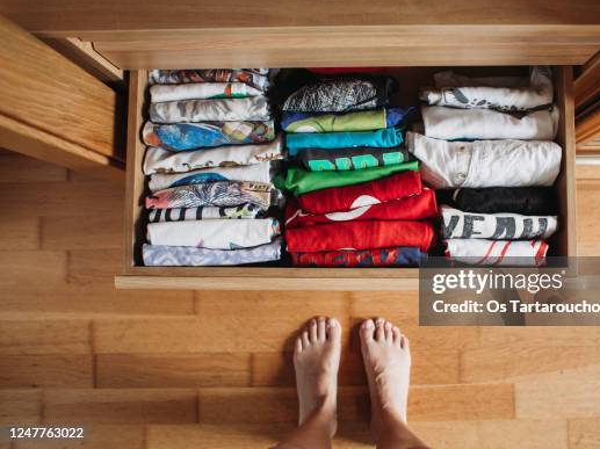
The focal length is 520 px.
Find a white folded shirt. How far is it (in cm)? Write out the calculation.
Position in the image: (485, 163)
Edges: (410, 151), (558, 165)
Apparent size = √((558 - 410)² + (165 - 151)²) = 149 px
Real size ≈ 26.1 cm
Depth = focal length · real size / apparent size = 520 · 26.1 / 149 = 91.1 cm
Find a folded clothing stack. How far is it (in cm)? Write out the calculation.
Position in the image: (491, 165)
Edges: (479, 79), (505, 262)
Apparent size = √((505 - 479)² + (262 - 79)²) = 185 px
Real size ≈ 32.9 cm
Depth = focal length · real size / apparent size = 520 · 32.9 / 185 = 92.5 cm
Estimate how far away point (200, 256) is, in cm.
93.5
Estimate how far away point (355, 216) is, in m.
0.93
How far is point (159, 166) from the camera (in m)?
0.93
